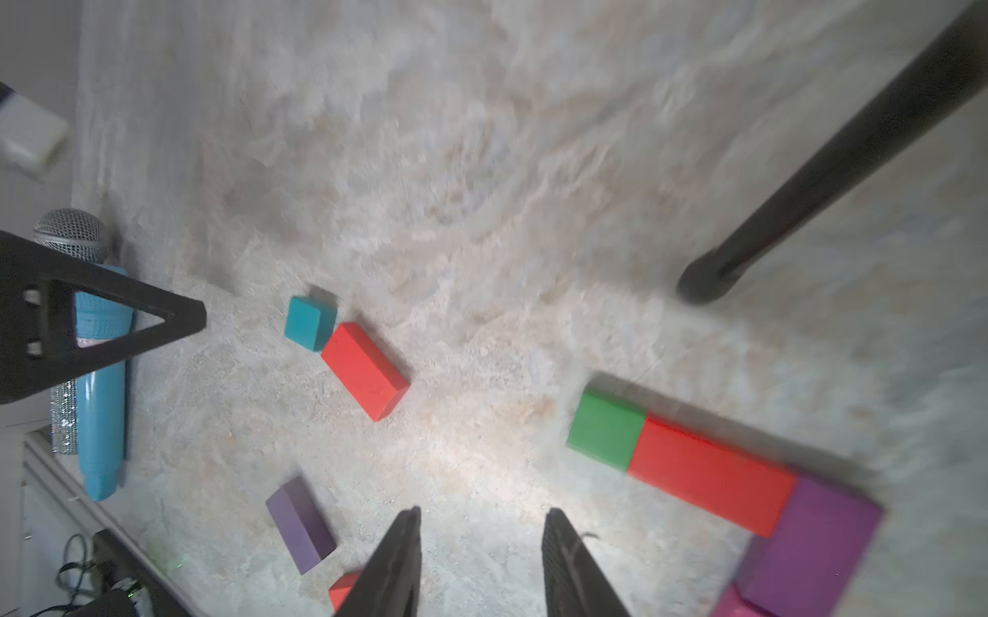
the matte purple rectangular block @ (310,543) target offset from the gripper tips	Left: 130mm, down: 167mm, forward: 101mm.
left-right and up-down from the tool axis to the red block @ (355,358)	Left: 87mm, down: 37mm.
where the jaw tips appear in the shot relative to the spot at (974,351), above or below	Below.
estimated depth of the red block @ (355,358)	235mm.
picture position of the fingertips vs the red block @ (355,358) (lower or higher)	Lower.
